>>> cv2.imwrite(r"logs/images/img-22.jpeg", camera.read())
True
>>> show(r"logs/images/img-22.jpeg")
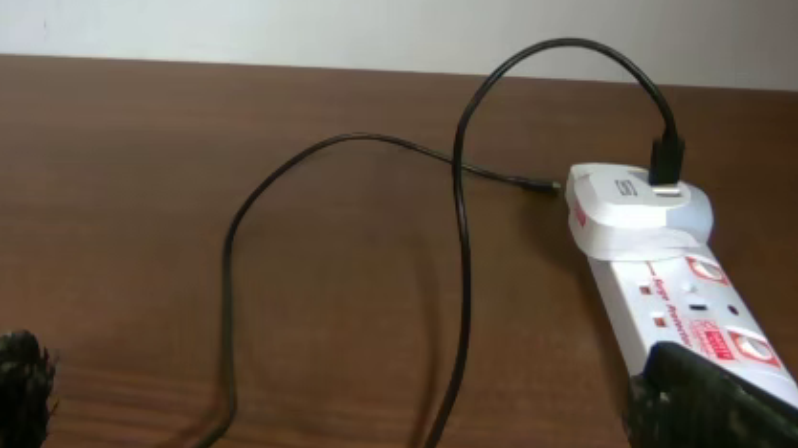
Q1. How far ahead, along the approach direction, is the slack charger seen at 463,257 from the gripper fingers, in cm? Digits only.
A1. 24.5

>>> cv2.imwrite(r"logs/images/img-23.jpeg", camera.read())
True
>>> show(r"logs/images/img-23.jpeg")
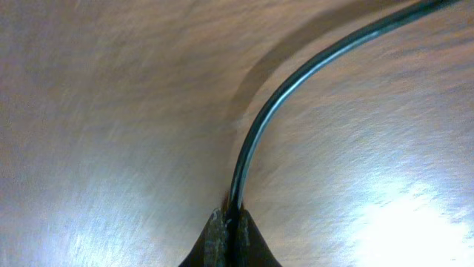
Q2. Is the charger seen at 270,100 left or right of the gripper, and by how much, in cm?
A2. right: 1.3

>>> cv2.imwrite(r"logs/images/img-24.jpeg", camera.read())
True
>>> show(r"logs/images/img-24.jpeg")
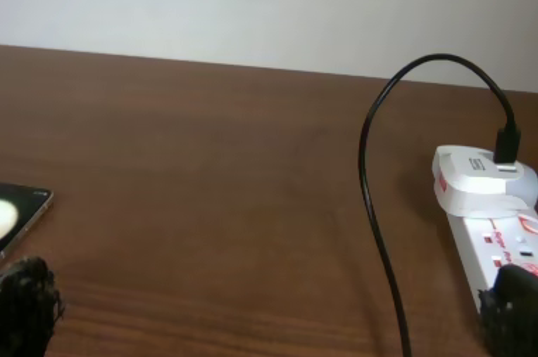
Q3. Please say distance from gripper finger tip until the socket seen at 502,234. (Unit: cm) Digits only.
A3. 28.4

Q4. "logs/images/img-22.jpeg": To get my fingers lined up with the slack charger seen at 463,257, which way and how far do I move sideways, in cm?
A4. right: 7.0

